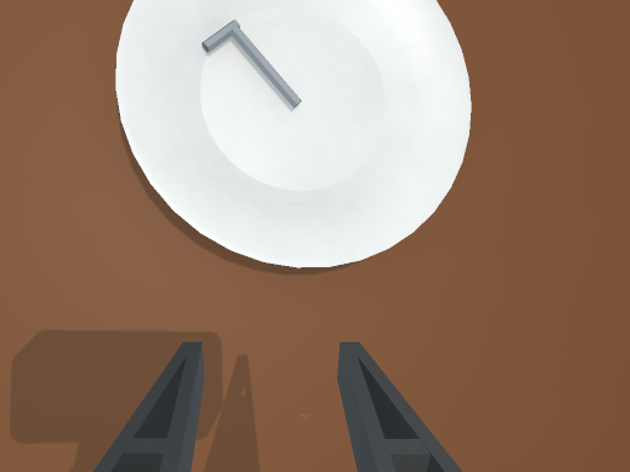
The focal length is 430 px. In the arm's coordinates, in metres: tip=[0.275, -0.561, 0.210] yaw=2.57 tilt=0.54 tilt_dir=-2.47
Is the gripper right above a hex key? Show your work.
Hex key: pixel (254, 55)
Where the gripper would land: (217, 306)
Gap right in the picture ≈ 0.017 m
Gap up in the picture ≈ 0.125 m
Picture right, in the arm's axes = (cos(yaw), sin(yaw)) = (cos(2.57), sin(2.57)) = (-0.841, 0.541)
Picture up, in the arm's axes = (-sin(yaw), cos(yaw)) = (-0.541, -0.841)
Move = gap right * picture right + gap up * picture up = 0.017 * (-0.841, 0.541) + 0.125 * (-0.541, -0.841) = (-0.082, -0.096) m
Goal = tip + move = (0.275, -0.561) + (-0.082, -0.096) = (0.193, -0.657) m
Length of the move = sqrt((-0.082)^2 + (-0.096)^2) = 0.126 m
Lined up (within 0.02 m)? 0.126 >= 0.02, so no
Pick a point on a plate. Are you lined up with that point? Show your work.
Plate: pixel (343, 72)
Where the gripper would land: (217, 306)
Gap right in the picture ≈ 0.068 m
Gap up in the picture ≈ 0.123 m
Picture right, in the arm's axes = (cos(yaw), sin(yaw)) = (cos(2.57), sin(2.57)) = (-0.841, 0.541)
Picture up, in the arm's axes = (-sin(yaw), cos(yaw)) = (-0.541, -0.841)
Move = gap right * picture right + gap up * picture up = 0.068 * (-0.841, 0.541) + 0.123 * (-0.541, -0.841) = (-0.124, -0.067) m
Goal = tip + move = (0.275, -0.561) + (-0.124, -0.067) = (0.151, -0.628) m
Length of the move = sqrt((-0.124)^2 + (-0.067)^2) = 0.141 m
Lined up (within 0.02 m)? 0.141 >= 0.02, so no
